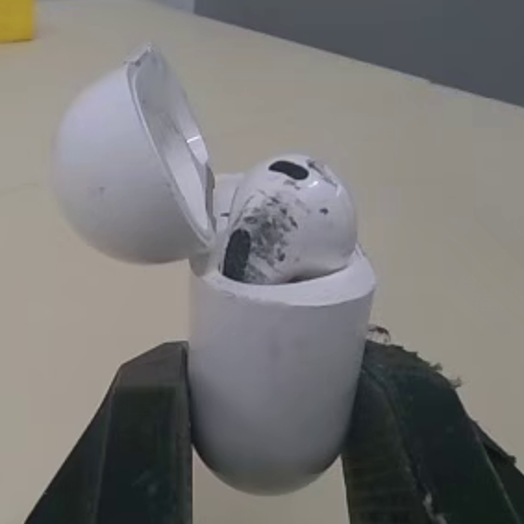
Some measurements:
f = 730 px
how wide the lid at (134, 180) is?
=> Roughly 17 mm
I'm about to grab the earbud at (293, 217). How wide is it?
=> Roughly 13 mm
